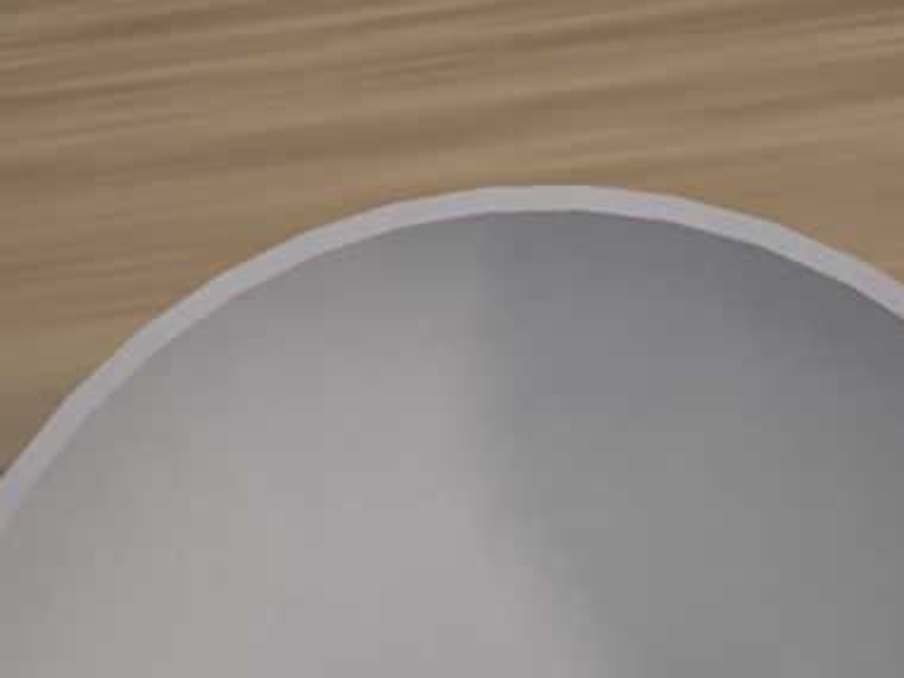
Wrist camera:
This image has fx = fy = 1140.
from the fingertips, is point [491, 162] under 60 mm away no
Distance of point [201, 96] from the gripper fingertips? 97 mm
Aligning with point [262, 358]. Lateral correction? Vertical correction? left 19 mm, up 16 mm
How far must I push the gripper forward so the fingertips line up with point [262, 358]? 29 mm
